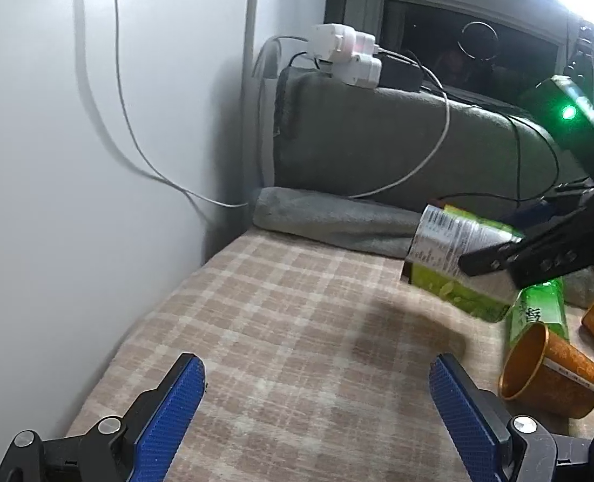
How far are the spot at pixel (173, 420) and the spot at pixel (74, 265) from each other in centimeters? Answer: ~21.5cm
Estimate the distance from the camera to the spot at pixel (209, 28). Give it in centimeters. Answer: 31.4cm from the camera.
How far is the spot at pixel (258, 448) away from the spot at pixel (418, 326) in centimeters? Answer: About 18.5cm.
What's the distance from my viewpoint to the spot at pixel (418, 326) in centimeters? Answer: Depth: 29.1cm.
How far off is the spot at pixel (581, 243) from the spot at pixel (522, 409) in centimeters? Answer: ~16.7cm
